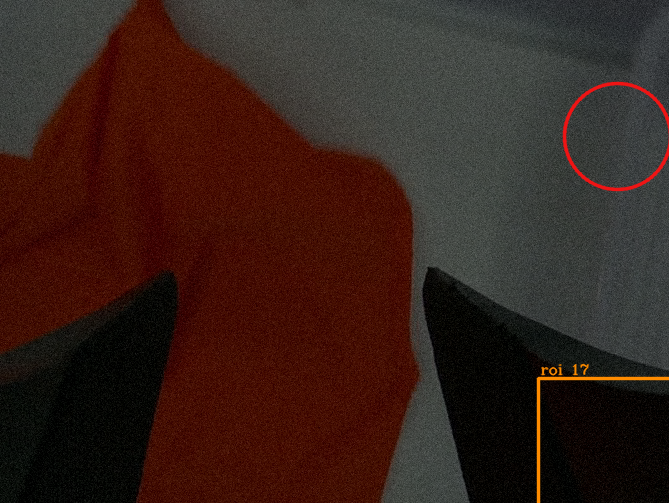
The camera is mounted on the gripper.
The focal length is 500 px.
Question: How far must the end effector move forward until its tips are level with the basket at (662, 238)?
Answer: Around 146 mm

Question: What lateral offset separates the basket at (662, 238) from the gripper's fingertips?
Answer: Right 280 mm

